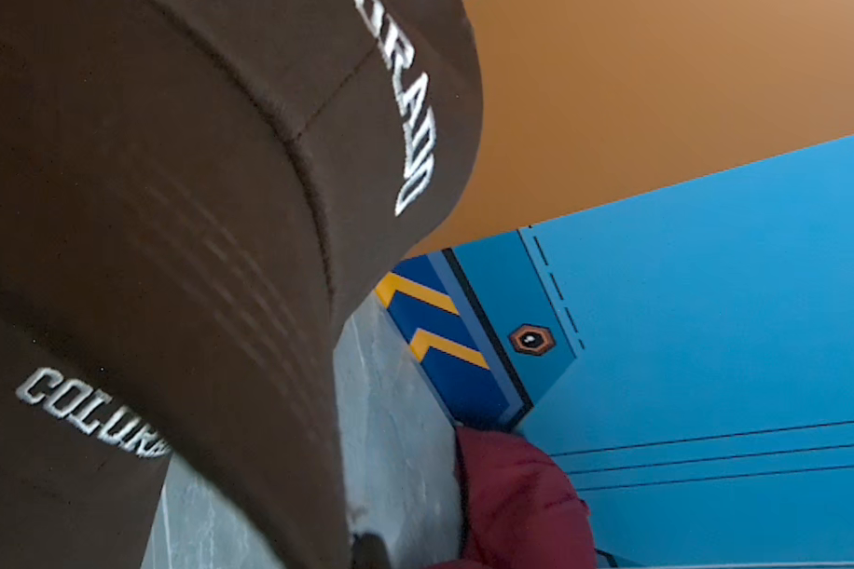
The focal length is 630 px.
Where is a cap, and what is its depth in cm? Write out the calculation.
Location: (526, 510)
Edge pixels: (467, 524), (589, 518)
Apparent size = sqrt((589 - 467)**2 + (524 - 518)**2) = 122 px
True size ~ 12.6 cm
Depth = focal length * true size / apparent size = 630 * 12.6 / 122 = 65.1 cm
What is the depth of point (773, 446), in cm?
66.9
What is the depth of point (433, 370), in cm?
70.3
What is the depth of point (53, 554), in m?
0.239
